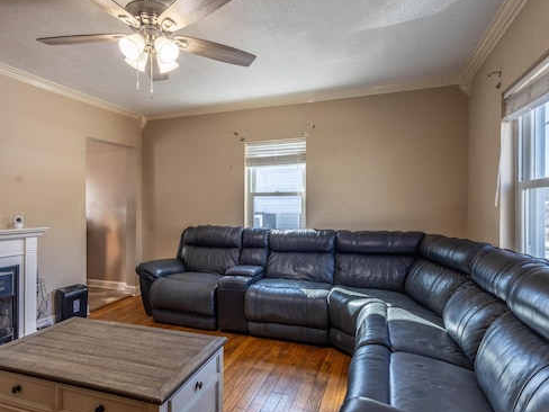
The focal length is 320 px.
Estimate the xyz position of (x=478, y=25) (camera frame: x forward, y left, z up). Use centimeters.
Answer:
(243, -147, 132)

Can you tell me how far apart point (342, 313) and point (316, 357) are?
0.44 m

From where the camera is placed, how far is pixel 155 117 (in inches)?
178

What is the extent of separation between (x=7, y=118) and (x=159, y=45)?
2150 mm

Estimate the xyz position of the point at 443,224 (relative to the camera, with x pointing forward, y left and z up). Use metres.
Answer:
(3.58, -1.82, -0.20)

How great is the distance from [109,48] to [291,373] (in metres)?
2.97

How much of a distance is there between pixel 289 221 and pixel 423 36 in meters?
2.37

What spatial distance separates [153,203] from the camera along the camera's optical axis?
457cm

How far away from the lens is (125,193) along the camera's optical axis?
4.62 m

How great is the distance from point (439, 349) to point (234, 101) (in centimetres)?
339

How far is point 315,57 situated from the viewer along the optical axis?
2843 millimetres

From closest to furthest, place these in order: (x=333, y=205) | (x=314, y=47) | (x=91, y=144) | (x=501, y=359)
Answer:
1. (x=501, y=359)
2. (x=314, y=47)
3. (x=333, y=205)
4. (x=91, y=144)

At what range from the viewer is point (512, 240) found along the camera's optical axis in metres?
2.50

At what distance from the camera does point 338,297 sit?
283 centimetres

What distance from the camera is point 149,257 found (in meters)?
4.60

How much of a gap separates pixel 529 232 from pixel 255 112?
3055 millimetres

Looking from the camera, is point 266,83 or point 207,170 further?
point 207,170

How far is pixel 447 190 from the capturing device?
3552 millimetres

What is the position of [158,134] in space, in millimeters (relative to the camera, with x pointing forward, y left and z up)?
(4538, 1724, 1052)

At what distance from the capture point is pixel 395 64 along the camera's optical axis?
3065 millimetres

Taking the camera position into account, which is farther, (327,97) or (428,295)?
(327,97)

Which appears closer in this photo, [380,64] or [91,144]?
[380,64]

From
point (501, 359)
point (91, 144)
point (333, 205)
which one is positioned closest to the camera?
point (501, 359)
